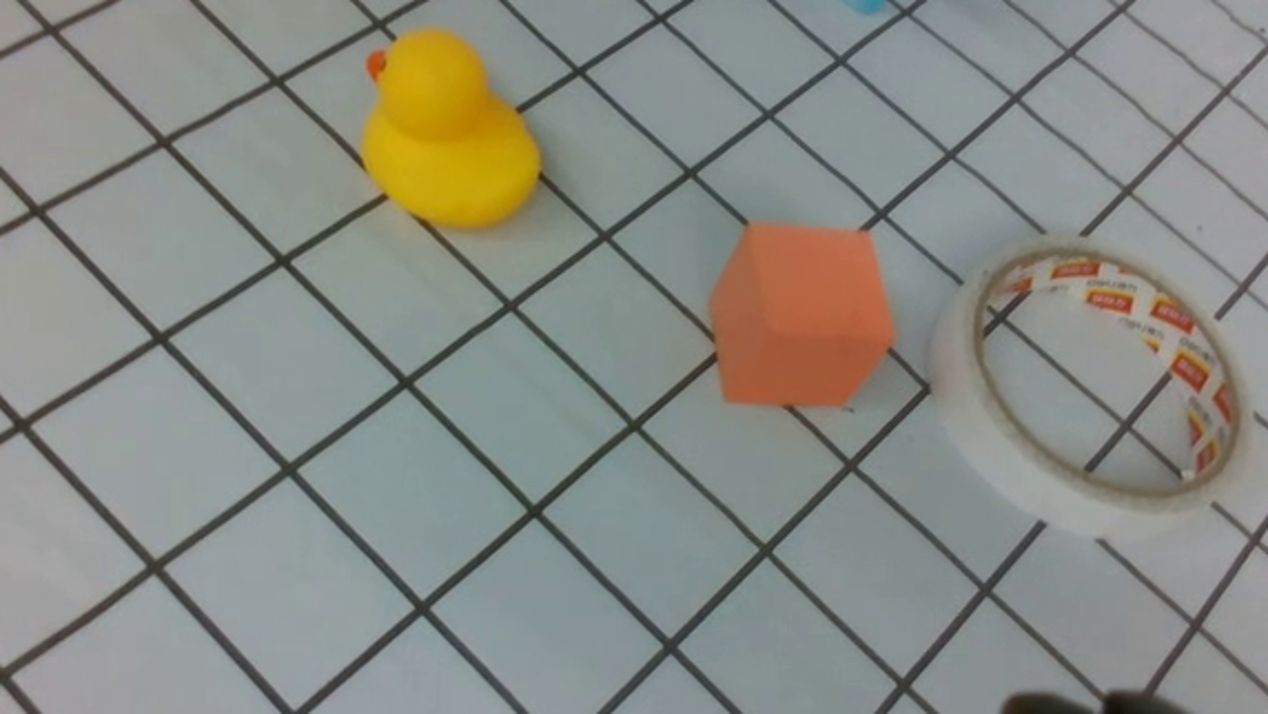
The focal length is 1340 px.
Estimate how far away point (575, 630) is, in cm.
33.4
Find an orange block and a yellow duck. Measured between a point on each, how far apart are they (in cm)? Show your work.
Orange block: at (805, 327), depth ≈ 35.0 cm
Yellow duck: at (451, 149), depth ≈ 36.8 cm
Difference across the image ≈ 10.6 cm
Depth difference = 36.8 - 35.0 = 1.8 cm
Straight-line distance = √(difference across the image² + depth difference²) = √(10.6² + 1.8²) = 10.8 cm
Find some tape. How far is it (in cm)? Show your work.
Pixel: (1076, 502)
Opposite edges: (960, 289), (1221, 498)
Apparent size = √((1221 - 960)² + (498 - 289)²) = 334 px
Real size ≈ 9.3 cm
Depth = focal length × real size / apparent size = 1340 × 9.3 / 334 = 37.3 cm
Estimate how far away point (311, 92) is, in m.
0.398
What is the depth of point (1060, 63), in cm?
48.5
